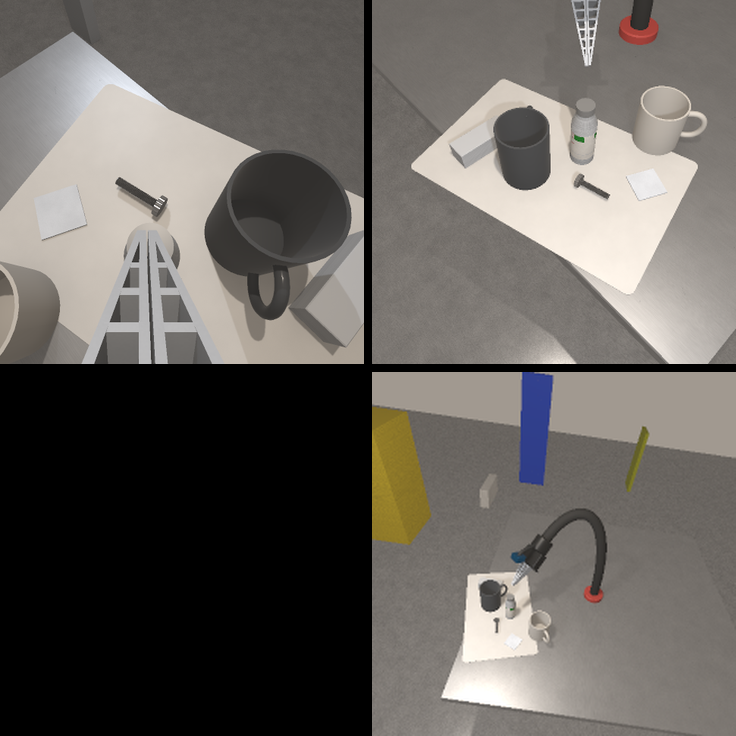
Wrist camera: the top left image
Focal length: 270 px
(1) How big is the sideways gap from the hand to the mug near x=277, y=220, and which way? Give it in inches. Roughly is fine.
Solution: Right: 6 inches.
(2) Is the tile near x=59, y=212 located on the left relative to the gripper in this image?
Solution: Yes.
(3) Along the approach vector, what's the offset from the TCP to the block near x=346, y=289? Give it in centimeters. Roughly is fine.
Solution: 9 centimeters.
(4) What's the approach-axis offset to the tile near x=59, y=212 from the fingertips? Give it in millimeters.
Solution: 184 millimeters.
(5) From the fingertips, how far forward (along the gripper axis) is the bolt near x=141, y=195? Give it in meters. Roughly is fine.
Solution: 0.18 meters.
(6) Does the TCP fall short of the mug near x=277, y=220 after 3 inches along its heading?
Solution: Yes.
